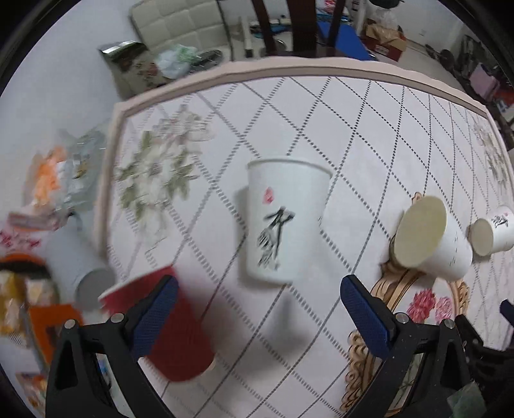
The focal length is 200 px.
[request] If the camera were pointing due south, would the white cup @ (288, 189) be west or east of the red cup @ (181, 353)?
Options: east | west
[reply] west
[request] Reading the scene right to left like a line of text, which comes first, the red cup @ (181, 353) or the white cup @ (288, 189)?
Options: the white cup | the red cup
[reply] the white cup
